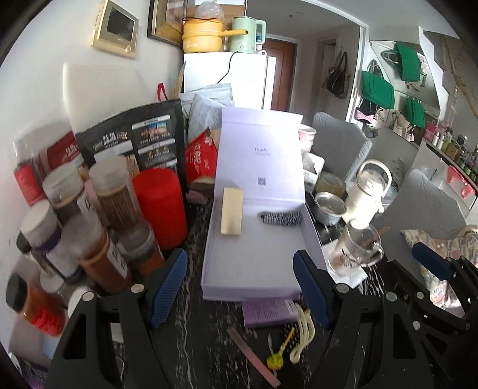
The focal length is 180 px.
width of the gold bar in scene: 44 mm
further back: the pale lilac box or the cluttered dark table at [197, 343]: the pale lilac box
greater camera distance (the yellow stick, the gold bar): the gold bar
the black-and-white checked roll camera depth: 436 mm
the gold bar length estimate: 103 mm
